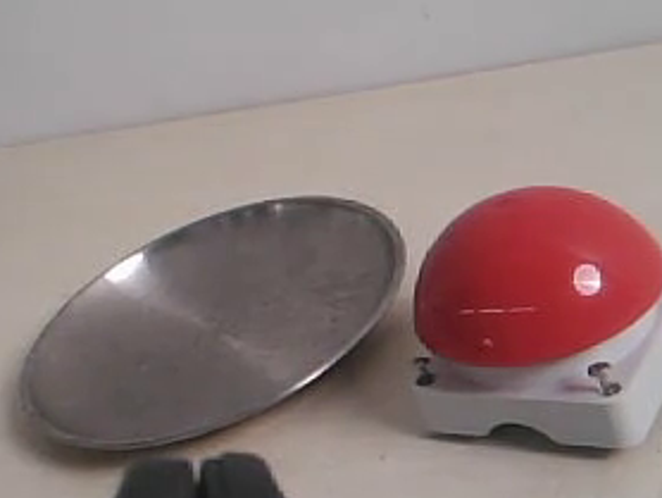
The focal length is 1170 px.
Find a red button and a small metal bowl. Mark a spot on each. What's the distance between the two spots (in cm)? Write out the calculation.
Red button: pixel (539, 272), depth ~ 41.0 cm
Small metal bowl: pixel (205, 327), depth ~ 59.9 cm
Offset in the image plane ~ 11.9 cm
Depth offset = 59.9 - 41.0 = 18.9 cm
Total distance = sqrt(offset in the image plane**2 + depth offset**2) = sqrt(11.9**2 + 18.9**2) = 22.3 cm
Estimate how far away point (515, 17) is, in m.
0.71
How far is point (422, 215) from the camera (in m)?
0.61
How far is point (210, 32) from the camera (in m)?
0.84
